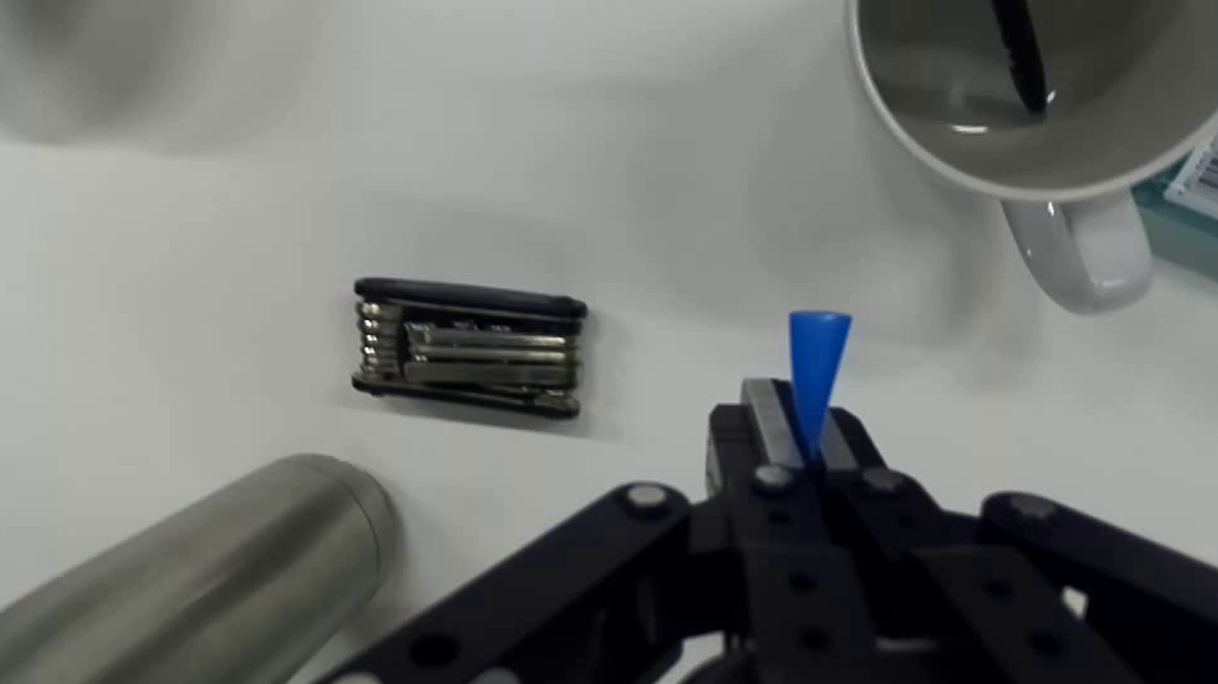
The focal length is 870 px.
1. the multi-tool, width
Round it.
0.04 m
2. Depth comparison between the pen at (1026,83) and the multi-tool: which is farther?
the multi-tool
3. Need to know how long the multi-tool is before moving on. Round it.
0.08 m
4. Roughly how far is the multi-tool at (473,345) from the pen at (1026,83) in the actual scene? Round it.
0.20 m
